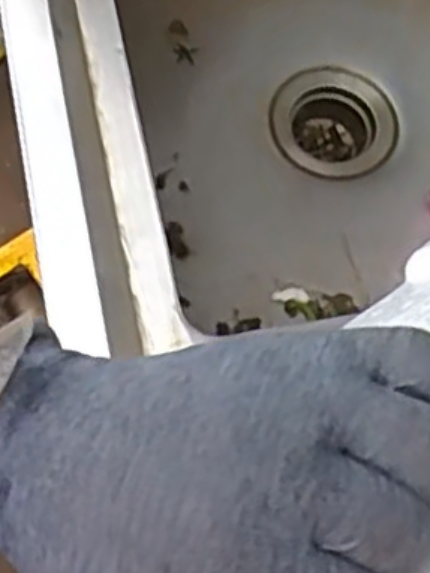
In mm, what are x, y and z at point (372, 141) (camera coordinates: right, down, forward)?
(141, -132, 862)

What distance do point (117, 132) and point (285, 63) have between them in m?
0.357

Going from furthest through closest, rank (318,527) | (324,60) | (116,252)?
(324,60) → (116,252) → (318,527)

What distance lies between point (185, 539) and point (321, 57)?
0.740 m

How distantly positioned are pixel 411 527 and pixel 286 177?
2.090ft

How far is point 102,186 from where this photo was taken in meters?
0.536

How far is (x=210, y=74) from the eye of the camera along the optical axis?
86.6 cm

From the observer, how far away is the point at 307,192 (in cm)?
83.7

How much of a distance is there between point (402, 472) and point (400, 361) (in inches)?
1.02

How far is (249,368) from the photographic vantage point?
22.0 centimetres

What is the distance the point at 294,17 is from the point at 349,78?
85 mm

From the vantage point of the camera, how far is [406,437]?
0.714ft

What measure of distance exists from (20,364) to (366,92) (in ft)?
2.186

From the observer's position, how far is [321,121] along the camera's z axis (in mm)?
899

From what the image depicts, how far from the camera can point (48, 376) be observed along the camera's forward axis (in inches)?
10.13

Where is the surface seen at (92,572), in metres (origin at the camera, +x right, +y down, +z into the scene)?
(-0.028, 0.064, 0.217)

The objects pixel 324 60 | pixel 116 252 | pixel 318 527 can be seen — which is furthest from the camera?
pixel 324 60

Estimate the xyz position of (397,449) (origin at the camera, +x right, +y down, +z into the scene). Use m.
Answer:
(0.040, 0.036, 0.218)

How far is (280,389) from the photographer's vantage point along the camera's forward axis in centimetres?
21.7

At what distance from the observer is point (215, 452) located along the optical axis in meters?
0.205

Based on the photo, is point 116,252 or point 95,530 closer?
point 95,530

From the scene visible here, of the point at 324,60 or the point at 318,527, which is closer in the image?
the point at 318,527

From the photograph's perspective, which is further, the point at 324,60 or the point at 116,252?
the point at 324,60
